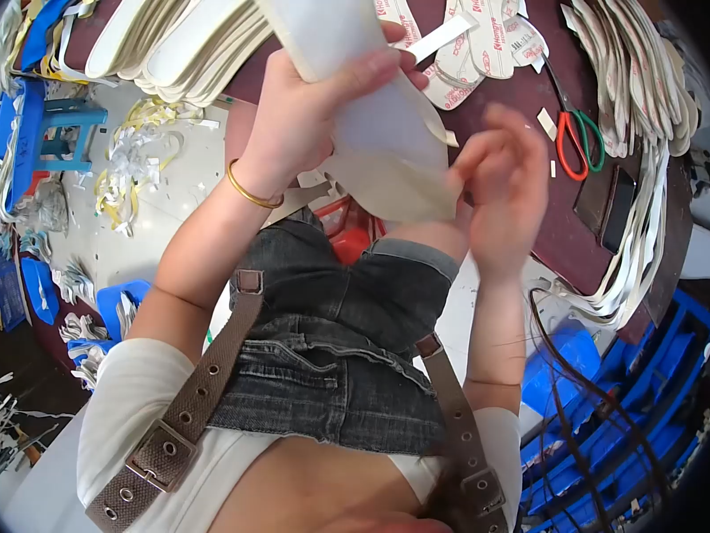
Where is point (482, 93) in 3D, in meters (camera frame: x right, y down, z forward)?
(0.169, -0.217, 0.269)

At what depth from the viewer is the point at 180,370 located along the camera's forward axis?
0.526ft

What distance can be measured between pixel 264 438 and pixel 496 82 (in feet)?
1.471

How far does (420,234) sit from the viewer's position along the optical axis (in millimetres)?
436

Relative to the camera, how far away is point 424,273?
17.60 inches

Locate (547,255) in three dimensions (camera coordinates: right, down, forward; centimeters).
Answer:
(32.8, -1.7, 37.9)

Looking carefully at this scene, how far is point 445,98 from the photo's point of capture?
10.73 inches

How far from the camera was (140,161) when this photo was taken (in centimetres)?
90.5

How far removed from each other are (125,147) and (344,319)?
128.0 cm

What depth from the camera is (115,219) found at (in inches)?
38.41

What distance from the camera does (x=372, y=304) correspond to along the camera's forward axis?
15.11 inches

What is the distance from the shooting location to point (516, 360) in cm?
27.1

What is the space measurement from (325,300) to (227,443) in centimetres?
24.0

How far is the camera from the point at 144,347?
15.6cm

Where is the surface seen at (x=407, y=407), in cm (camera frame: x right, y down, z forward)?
(4.5, 11.4, 19.9)
